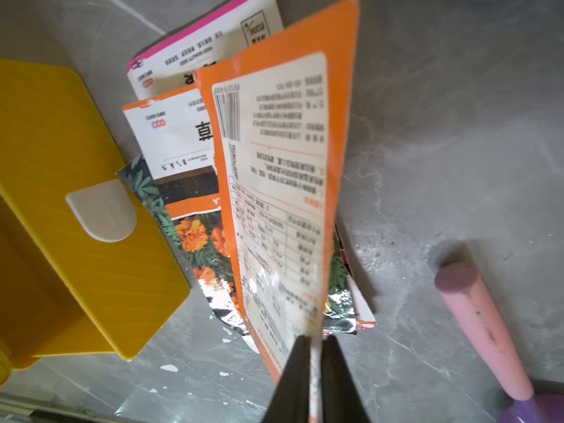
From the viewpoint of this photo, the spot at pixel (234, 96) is 12 centimeters away.
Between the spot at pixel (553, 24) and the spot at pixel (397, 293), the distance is 16 centimeters.
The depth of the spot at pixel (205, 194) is 17 centimeters.
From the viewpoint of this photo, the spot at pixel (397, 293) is 17 centimeters away.
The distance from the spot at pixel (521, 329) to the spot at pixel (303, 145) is 20 centimeters.
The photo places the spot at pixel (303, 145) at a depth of 8 centimeters.
